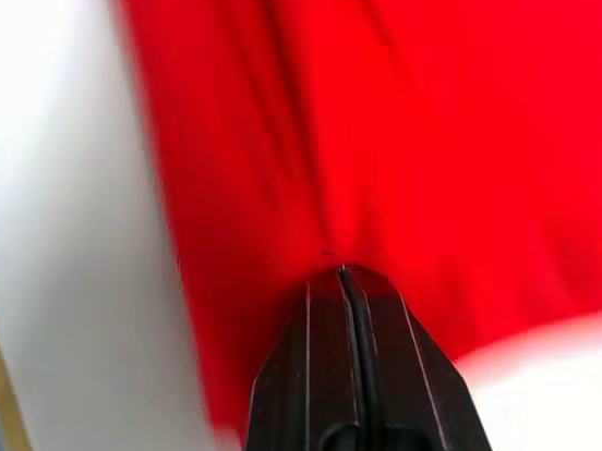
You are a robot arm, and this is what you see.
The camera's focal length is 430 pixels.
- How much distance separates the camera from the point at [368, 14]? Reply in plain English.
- The camera is separated from the point at [368, 14] by 102 mm.
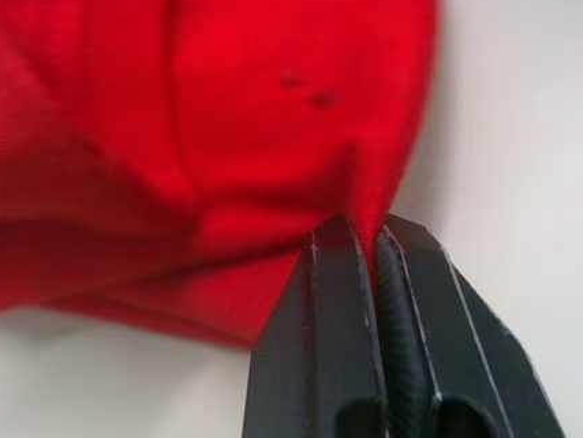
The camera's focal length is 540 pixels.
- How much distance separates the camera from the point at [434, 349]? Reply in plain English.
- The camera is separated from the point at [434, 349] by 63 mm.
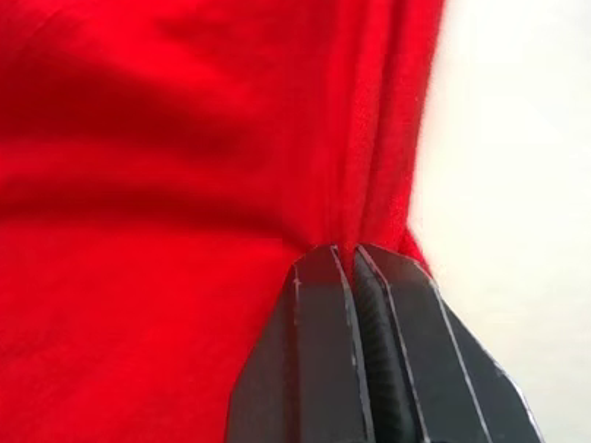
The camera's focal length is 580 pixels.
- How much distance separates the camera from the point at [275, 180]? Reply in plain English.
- The camera is separated from the point at [275, 180] by 103 mm.
